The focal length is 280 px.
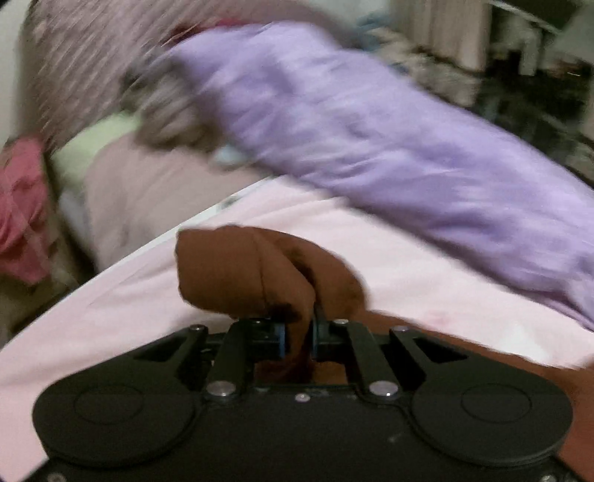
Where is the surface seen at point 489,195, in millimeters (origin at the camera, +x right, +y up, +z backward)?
(272, 70, -349)

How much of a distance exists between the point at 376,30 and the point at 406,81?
95.6cm

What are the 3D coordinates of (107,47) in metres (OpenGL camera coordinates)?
(-0.590, 0.581, -0.516)

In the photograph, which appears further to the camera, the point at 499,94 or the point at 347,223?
the point at 499,94

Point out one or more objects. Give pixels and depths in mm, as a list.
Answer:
- purple duvet [371, 130]: 487 mm

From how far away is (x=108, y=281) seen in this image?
0.856ft

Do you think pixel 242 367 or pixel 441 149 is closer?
pixel 242 367

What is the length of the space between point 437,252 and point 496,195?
148mm

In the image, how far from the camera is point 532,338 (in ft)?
0.788

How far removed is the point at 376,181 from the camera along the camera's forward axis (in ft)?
1.285

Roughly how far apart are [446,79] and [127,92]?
2.012 m

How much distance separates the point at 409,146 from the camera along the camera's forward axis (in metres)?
0.475

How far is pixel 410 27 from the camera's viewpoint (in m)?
1.639

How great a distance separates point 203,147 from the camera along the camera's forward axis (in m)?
0.483

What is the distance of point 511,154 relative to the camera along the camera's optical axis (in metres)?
0.506

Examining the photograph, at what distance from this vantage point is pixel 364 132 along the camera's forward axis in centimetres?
48.0

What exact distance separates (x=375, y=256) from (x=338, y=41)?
157.5 centimetres
